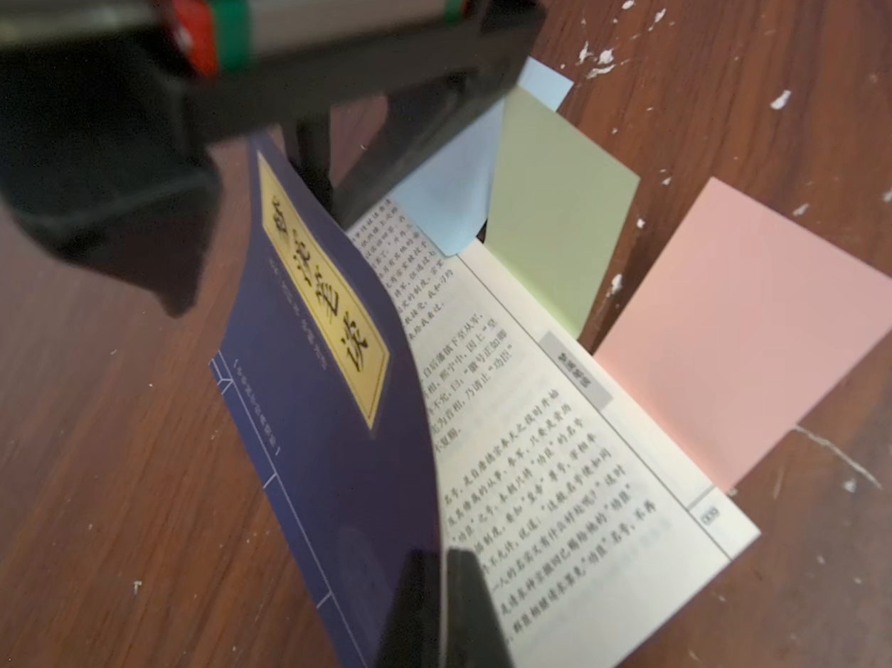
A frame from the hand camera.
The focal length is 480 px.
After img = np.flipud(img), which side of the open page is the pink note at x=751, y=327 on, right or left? right
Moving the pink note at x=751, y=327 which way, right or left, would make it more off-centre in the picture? right
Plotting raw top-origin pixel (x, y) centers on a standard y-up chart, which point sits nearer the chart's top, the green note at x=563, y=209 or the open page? the open page
